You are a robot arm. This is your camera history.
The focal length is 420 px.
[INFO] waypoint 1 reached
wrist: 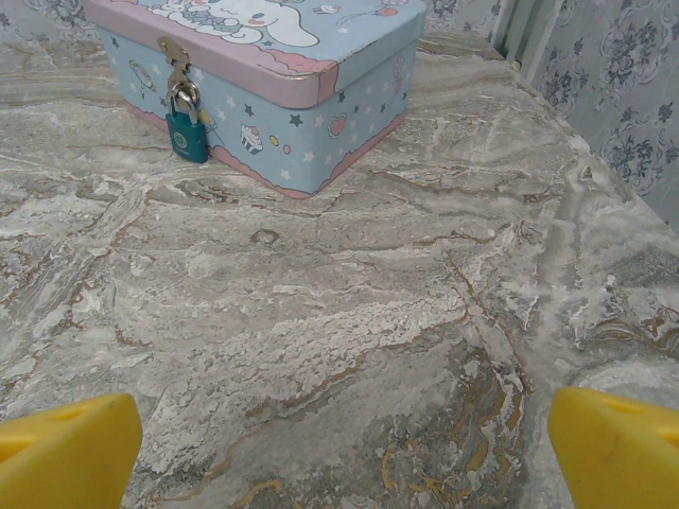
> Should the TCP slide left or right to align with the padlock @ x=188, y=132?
Left
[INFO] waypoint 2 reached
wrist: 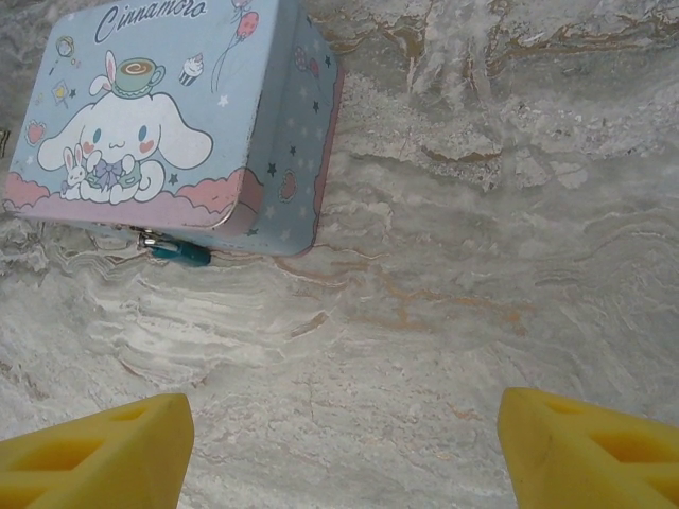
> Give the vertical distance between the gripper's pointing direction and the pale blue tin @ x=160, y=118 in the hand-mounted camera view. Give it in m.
0.045 metres up
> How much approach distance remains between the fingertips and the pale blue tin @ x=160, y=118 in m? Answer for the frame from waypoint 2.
0.139 metres
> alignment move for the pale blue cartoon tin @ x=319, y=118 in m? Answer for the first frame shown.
0.012 metres to the left, 0.043 metres up
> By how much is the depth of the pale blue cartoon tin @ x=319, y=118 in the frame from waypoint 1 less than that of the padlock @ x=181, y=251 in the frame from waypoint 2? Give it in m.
0.036 metres
